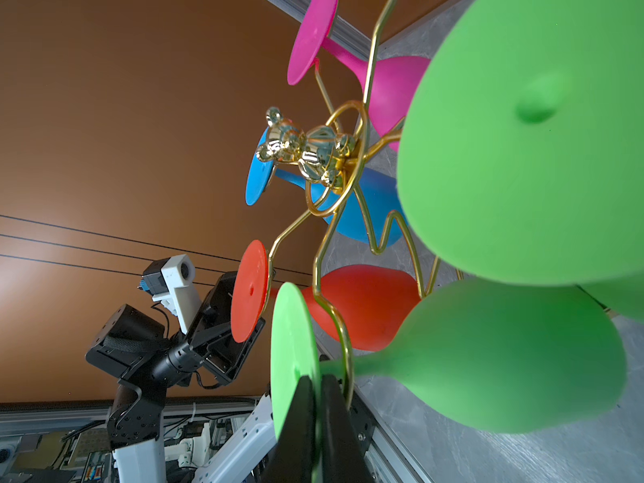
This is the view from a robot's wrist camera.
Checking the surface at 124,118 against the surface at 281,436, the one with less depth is the surface at 281,436.
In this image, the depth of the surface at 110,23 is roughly 51.7 cm.
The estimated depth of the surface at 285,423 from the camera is 7.3 cm.
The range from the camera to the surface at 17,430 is 56.3 cm.
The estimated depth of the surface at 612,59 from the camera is 4.6 cm.
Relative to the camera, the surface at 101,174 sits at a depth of 56.0 cm.
